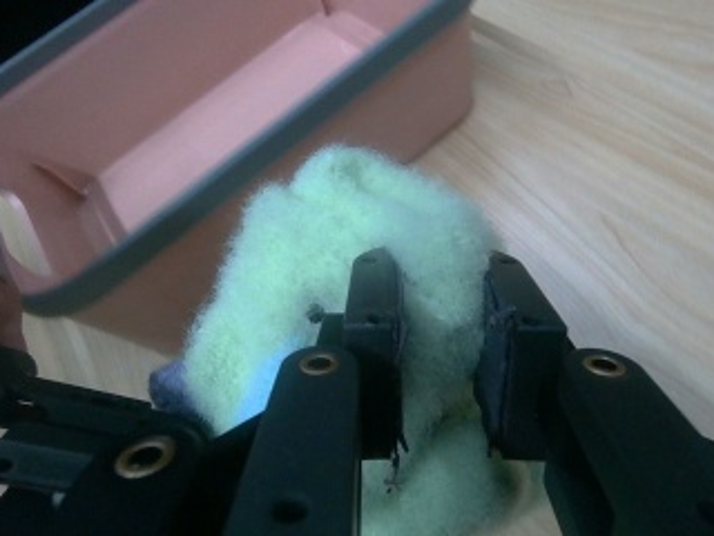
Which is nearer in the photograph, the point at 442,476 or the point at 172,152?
the point at 442,476

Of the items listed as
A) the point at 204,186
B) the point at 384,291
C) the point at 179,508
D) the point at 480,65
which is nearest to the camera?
the point at 179,508

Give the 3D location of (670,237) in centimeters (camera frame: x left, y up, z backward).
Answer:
(-14.8, 1.4, -22.0)

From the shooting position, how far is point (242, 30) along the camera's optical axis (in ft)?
1.17

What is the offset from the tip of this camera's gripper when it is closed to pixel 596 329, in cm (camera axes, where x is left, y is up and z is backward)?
(-9.2, -2.1, -9.9)

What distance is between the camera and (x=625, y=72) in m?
0.27

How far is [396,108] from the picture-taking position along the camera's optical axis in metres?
0.24

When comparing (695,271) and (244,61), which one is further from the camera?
(244,61)

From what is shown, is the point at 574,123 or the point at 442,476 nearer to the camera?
the point at 442,476

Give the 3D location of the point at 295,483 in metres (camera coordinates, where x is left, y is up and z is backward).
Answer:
(0.006, -0.022, -0.050)

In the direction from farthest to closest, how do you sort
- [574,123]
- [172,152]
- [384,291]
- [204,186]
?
1. [172,152]
2. [574,123]
3. [204,186]
4. [384,291]

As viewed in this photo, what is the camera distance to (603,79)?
27.5 centimetres

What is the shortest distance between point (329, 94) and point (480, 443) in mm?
165

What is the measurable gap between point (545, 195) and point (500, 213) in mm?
25

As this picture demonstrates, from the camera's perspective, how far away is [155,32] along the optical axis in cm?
32.5

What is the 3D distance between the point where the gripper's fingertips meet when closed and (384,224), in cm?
2.5

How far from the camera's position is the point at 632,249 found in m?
0.22

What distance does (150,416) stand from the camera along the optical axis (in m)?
0.09

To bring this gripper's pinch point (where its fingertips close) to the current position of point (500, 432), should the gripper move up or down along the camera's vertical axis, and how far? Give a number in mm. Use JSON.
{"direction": "down", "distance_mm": 20}

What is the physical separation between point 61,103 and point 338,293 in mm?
313

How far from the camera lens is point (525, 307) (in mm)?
75

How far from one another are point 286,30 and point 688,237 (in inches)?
12.23

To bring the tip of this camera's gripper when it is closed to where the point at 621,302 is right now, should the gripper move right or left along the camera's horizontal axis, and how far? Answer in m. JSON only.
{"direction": "right", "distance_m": 0.105}

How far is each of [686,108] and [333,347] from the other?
10.71 inches

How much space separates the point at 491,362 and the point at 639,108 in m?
0.25

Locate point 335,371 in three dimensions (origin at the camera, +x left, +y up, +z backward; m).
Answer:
(0.003, -0.014, -0.067)

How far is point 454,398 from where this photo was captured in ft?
0.29
